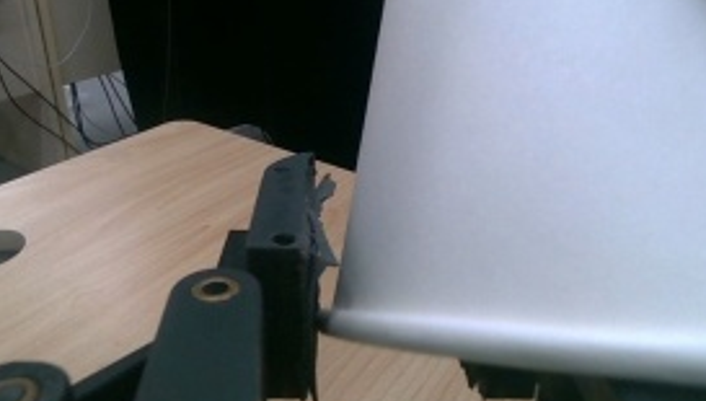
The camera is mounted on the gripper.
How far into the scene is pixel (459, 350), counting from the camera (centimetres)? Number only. 7.2
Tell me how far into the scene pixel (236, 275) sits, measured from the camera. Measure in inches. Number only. 3.0
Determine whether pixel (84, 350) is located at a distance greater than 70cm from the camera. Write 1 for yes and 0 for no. 0
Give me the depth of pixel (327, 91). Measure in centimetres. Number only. 122.6
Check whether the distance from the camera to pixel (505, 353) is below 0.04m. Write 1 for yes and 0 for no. 0
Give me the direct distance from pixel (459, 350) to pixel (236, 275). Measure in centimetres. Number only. 3.1
